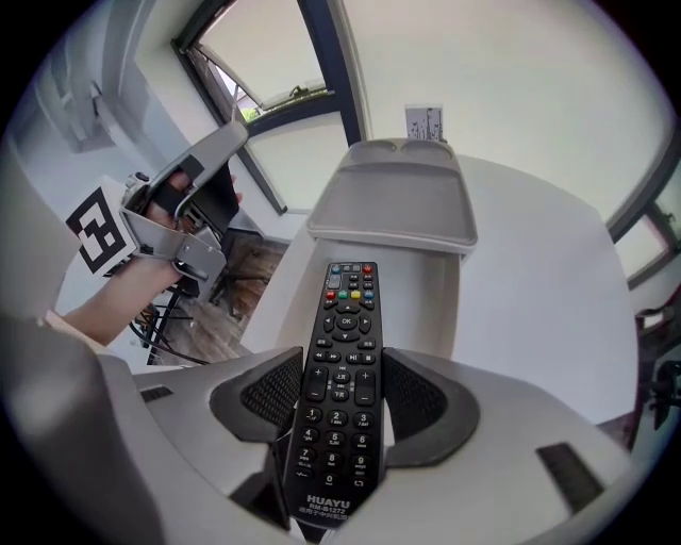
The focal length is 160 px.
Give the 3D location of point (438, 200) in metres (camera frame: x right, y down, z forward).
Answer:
(0.113, -0.084, 0.165)

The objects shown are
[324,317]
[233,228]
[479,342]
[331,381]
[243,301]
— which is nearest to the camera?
[331,381]

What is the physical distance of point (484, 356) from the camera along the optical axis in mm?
140

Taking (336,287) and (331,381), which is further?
(336,287)

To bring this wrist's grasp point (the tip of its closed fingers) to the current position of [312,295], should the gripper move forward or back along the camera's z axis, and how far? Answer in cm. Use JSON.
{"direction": "forward", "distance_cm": 10.0}

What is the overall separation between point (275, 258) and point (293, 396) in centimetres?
132.2

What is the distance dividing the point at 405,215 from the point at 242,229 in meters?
1.712

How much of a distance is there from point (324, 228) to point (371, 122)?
784 mm

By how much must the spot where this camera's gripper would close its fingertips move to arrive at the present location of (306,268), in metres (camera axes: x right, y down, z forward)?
(-0.036, -0.056, 0.079)

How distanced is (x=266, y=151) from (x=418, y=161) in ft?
3.816

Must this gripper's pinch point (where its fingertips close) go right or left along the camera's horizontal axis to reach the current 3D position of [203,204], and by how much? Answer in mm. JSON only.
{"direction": "left", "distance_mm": 146}

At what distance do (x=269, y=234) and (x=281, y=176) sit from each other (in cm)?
51.7

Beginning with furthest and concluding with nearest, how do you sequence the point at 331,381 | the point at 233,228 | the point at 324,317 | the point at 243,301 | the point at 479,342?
the point at 233,228 > the point at 243,301 > the point at 479,342 > the point at 324,317 > the point at 331,381

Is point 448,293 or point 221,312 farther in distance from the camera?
point 221,312

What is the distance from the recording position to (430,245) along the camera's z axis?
14.2cm

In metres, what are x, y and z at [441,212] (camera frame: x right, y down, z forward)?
(0.108, -0.066, 0.157)

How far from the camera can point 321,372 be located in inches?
3.89

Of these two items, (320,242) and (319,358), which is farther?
(320,242)

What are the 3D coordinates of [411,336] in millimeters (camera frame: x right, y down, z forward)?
(77, 75, 167)

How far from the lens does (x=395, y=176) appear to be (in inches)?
7.93

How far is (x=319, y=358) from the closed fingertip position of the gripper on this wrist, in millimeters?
13

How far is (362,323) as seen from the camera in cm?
11.6

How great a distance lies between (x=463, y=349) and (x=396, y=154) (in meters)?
0.299

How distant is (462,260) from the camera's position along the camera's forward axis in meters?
0.142

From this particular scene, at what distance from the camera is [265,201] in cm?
126.7

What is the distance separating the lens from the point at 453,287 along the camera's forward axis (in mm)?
140

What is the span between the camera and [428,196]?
0.563ft
